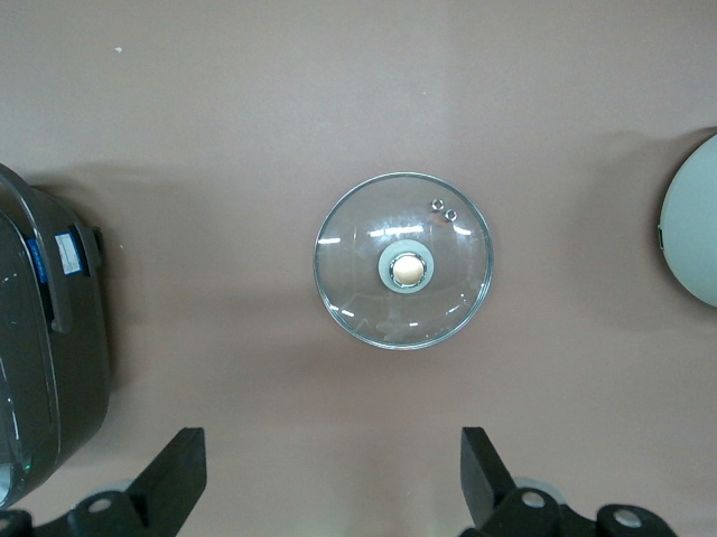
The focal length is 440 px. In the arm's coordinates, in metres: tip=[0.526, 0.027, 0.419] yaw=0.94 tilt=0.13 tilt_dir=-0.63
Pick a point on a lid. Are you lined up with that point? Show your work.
Lid: at (404, 252)
Where the gripper would land: (354, 252)
Offset right in the picture ≈ 0.064 m
Offset up in the picture ≈ 0.005 m
Picture right, in the arm's axes = (cos(yaw), sin(yaw)) = (cos(0.94), sin(0.94)) = (0.590, 0.808)
Picture up, in the arm's axes = (-sin(yaw), cos(yaw)) = (-0.808, 0.590)
Move = offset right × picture right + offset up × picture up = 0.064 × (0.590, 0.808) + 0.005 × (-0.808, 0.590) = (0.034, 0.055) m
New position = tip + move = (0.526, 0.027) + (0.034, 0.055) = (0.560, 0.082) m
Length of the move = √(0.034² + 0.055²) = 0.065 m
Lined up (within 0.02 m)? 0.065 ≥ 0.02, so no
